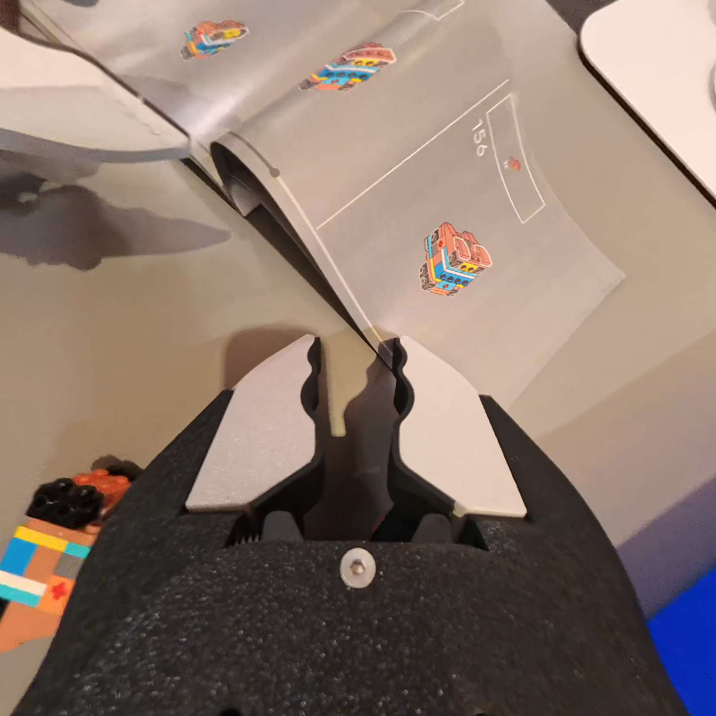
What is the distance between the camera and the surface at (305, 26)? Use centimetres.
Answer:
15.9 centimetres
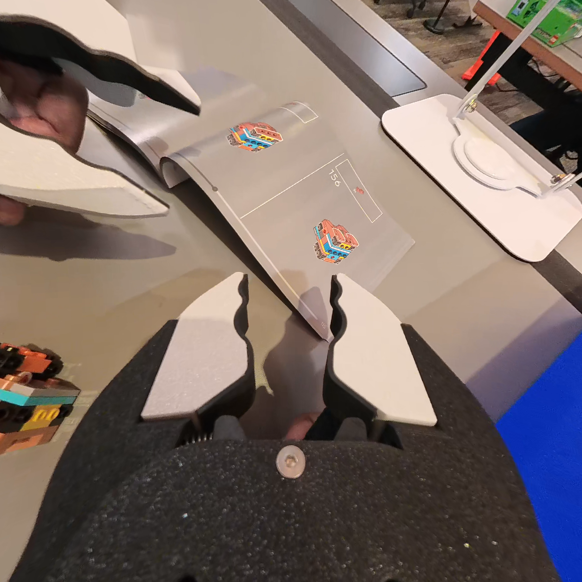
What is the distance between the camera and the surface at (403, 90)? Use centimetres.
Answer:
32.0 centimetres
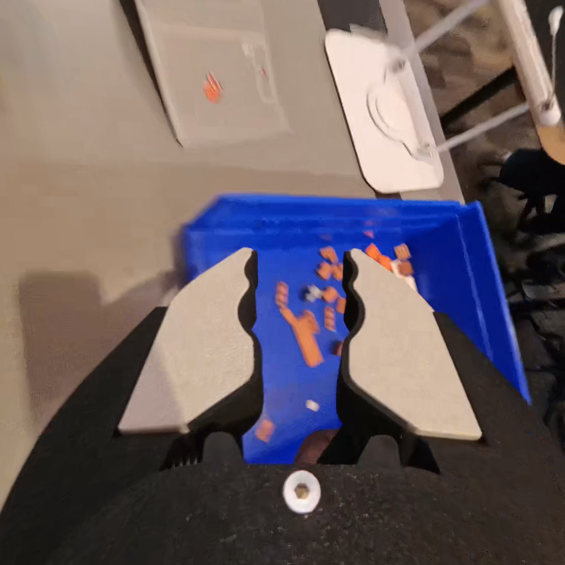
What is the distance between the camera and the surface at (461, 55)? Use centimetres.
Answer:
220.3 centimetres
